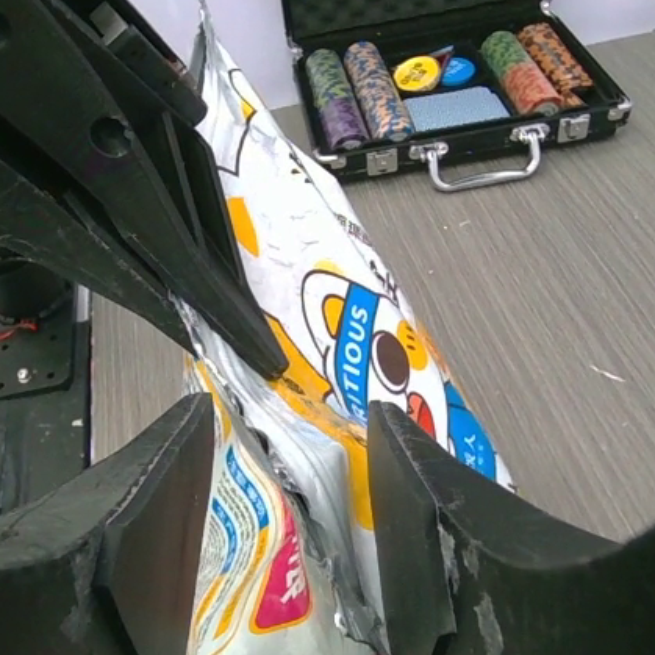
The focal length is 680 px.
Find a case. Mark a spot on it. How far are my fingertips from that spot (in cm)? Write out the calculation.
Where the fingertips would meet: at (283, 411), depth ≈ 14.9 cm
Case: at (416, 5), depth ≈ 74.2 cm
Forward = object depth - fingertip depth = 74.2 - 14.9 = 59.3 cm
Right of the fingertips ≈ 13.4 cm
Down from the fingertips ≈ -38.0 cm
Straight-line distance = √(forward² + right² + down²) = √(59.3² + 13.4² + (-38.0)²) = 71.7 cm
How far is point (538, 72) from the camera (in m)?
0.652
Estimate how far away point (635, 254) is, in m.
0.551
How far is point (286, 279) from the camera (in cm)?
24.7
